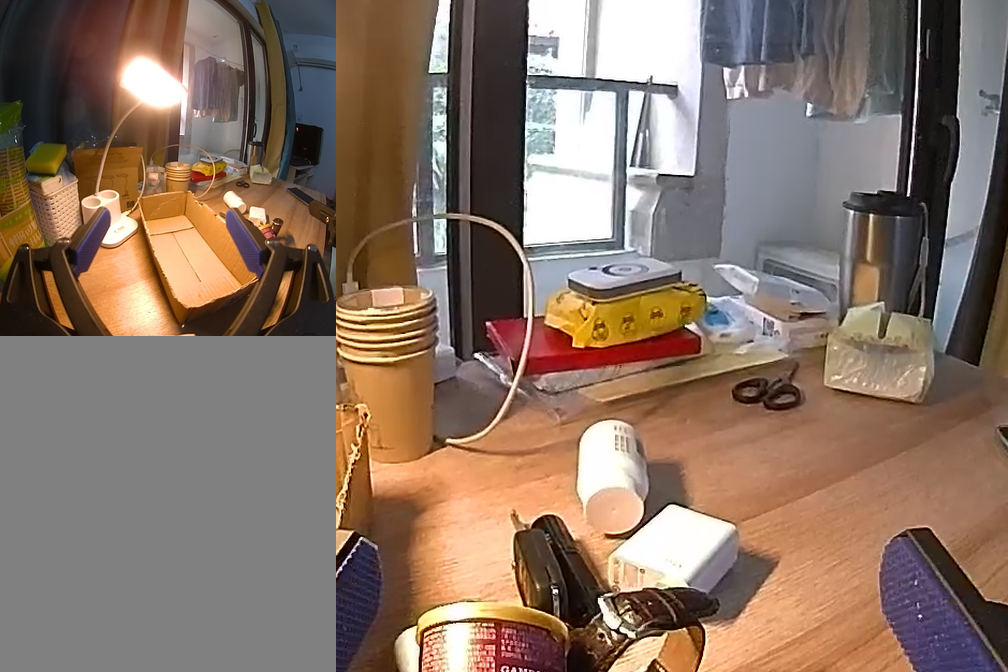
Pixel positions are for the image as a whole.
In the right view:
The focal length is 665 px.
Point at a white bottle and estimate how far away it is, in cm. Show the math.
Pixel: (610, 474)
Opposite edges: (577, 478), (649, 478)
Span in the image = 649 - 577 = 72 px
Real span ≈ 4.1 cm
Distance from the camera = focal length * real span / span in the image = 665 * 4.1 / 72 = 37.9 cm
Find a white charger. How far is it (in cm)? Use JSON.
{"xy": [674, 545], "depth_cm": 32.6}
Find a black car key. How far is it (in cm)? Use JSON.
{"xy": [550, 565], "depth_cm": 29.2}
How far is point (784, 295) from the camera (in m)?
0.669
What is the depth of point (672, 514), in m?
0.354
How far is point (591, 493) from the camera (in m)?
0.363
